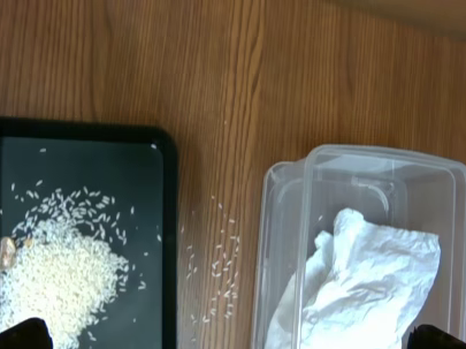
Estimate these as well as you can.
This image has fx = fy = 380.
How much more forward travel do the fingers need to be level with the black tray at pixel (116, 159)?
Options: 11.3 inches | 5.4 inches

11.3 inches

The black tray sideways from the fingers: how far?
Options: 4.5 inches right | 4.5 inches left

4.5 inches left

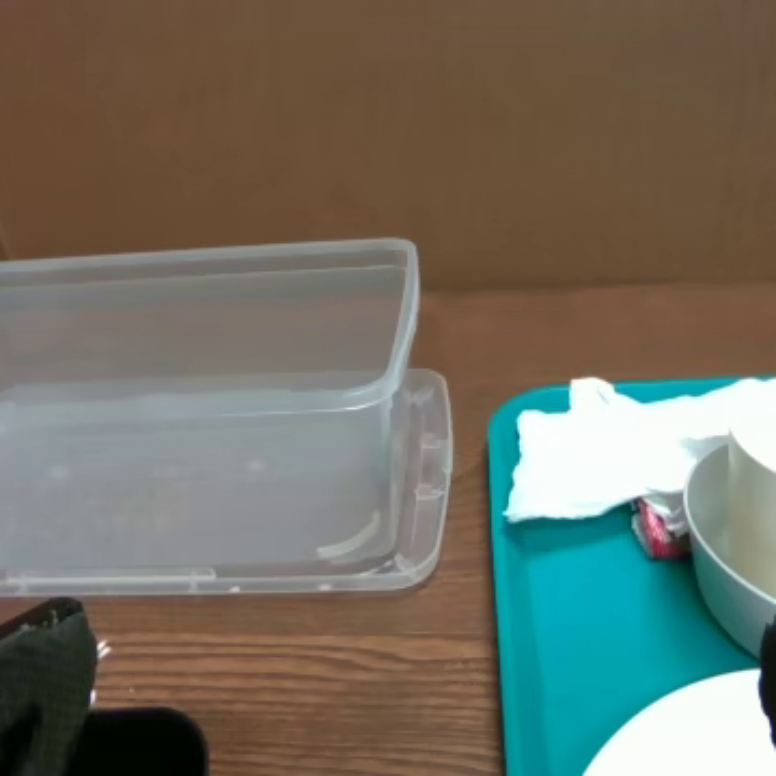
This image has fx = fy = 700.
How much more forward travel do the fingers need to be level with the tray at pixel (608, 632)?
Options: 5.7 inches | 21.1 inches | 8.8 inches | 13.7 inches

5.7 inches

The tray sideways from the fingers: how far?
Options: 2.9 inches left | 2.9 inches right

2.9 inches right

